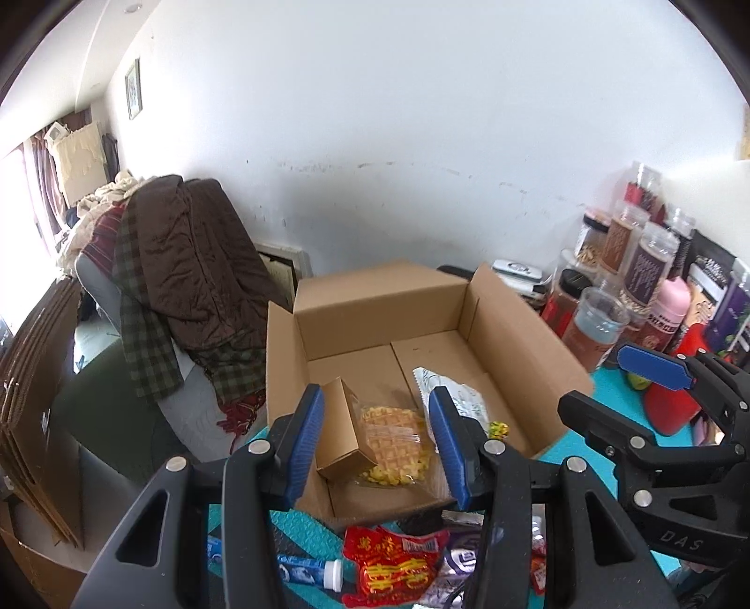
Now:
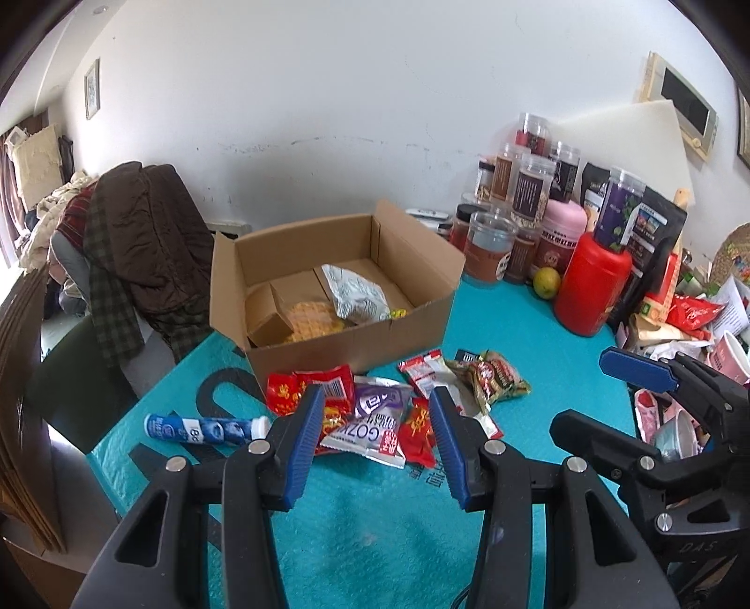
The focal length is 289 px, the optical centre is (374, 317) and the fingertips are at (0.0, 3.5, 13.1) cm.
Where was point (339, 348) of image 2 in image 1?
[433, 498]
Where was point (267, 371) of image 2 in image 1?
[346, 523]
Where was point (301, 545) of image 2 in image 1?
out of view
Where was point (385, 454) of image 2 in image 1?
out of view
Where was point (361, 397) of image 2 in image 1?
[453, 549]
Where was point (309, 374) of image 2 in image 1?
[399, 535]
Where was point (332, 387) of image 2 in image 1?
[424, 546]
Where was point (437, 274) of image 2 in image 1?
[545, 381]
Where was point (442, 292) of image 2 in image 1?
[549, 402]
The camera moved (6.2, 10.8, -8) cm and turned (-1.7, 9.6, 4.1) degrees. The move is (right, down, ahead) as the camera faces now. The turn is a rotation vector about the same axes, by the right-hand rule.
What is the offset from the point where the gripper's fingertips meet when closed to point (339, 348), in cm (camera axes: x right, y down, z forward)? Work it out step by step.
In image 1: (433, 498)
Lens distortion: too large to triangulate
Depth by eye ≈ 28.0 cm
Right of the camera = (x − centre x) × depth / focal length = (339 − 374) × 28.0 / 289 = -3.4 cm
Down from the camera = (y − centre y) × depth / focal length = (348 − 317) × 28.0 / 289 = 3.0 cm
From the fingertips = (right, down, depth) − fingertips = (-3.4, 3.0, 28.0) − (0.0, 3.5, 13.1) = (-3.4, -0.5, 14.9) cm
Between the fingers? no
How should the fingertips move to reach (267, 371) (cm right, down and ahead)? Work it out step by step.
In image 1: (346, 523)
Lens distortion: too large to triangulate
Depth by eye ≈ 26.4 cm
Right of the camera ≈ -10.4 cm
Down from the camera ≈ 5.3 cm
From the fingertips = (right, down, depth) − fingertips = (-10.4, 5.3, 26.4) − (0.0, 3.5, 13.1) = (-10.4, 1.8, 13.3) cm
Between the fingers? no
